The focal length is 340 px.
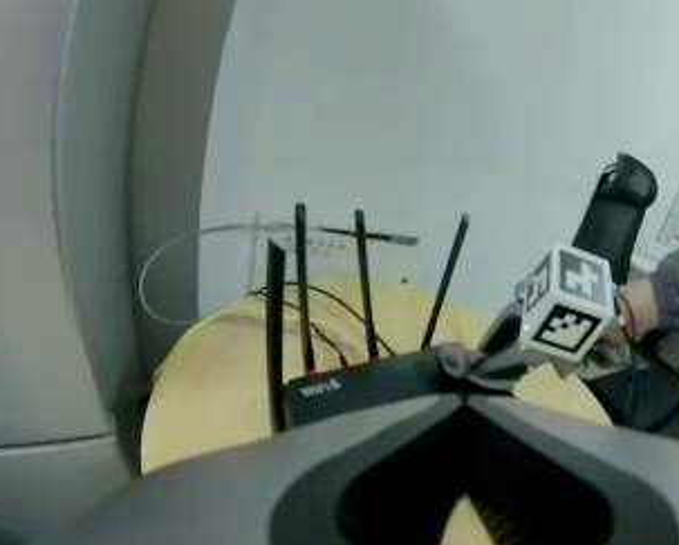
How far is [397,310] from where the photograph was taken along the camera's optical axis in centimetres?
57.7

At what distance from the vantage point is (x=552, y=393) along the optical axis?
419 mm

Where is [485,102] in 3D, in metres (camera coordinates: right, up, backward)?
(0.251, 0.316, -0.532)

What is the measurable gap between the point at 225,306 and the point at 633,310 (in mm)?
626

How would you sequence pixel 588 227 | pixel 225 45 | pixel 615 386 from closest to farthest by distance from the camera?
pixel 225 45, pixel 615 386, pixel 588 227

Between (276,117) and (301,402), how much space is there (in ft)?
1.301

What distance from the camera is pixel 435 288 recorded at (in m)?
0.722

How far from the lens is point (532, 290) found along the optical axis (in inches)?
11.30

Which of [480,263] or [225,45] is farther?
[480,263]

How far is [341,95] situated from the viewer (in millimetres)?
497

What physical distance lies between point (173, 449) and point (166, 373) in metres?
0.098

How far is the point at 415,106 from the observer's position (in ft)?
1.708

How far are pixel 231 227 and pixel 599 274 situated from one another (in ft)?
1.745

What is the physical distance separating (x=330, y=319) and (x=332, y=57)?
0.395 m

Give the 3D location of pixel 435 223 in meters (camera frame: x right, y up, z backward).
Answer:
(0.186, 0.097, -0.644)

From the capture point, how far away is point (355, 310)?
0.559 m

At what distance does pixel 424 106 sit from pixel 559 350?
449 millimetres

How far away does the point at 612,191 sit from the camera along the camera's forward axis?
0.783 m

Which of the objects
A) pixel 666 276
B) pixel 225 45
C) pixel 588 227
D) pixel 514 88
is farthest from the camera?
pixel 588 227

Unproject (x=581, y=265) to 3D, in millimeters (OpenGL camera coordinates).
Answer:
(215, 3, -252)

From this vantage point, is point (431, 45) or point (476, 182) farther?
point (476, 182)

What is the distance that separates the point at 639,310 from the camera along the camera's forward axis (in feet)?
0.783

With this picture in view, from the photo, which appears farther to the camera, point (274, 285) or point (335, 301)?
point (335, 301)
